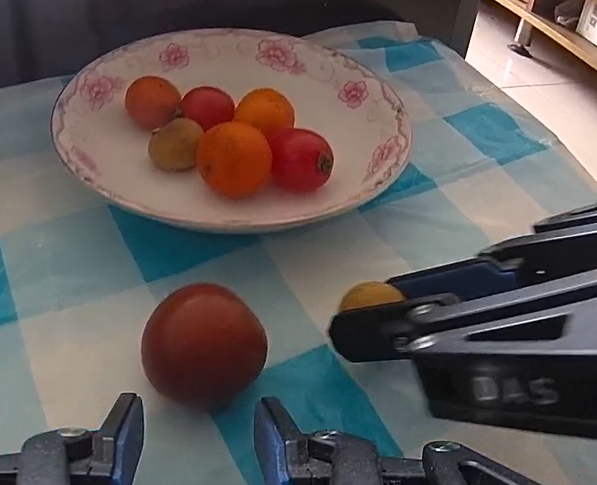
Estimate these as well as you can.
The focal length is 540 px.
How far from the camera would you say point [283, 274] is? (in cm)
23.2 cm
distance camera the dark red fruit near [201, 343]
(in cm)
16.6 cm
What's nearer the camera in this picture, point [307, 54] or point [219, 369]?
point [219, 369]
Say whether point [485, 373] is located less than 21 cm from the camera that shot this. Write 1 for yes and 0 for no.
1
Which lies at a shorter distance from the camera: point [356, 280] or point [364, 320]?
point [364, 320]
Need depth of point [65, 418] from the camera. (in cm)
16.8 cm
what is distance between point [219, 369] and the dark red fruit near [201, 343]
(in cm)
1.1 cm
